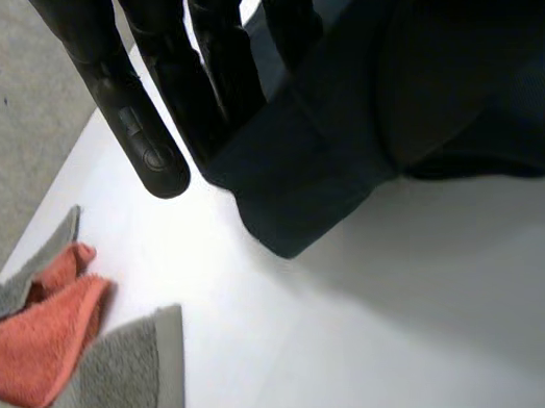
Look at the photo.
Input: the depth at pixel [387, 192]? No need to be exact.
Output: 17cm
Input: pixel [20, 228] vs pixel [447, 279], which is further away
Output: pixel [20, 228]
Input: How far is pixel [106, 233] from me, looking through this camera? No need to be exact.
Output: 35cm
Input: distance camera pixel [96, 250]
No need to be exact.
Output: 35cm
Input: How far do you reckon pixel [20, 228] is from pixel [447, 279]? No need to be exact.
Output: 62cm
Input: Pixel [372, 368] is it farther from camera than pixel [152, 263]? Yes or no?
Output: no
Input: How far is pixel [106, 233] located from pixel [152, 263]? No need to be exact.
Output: 10cm
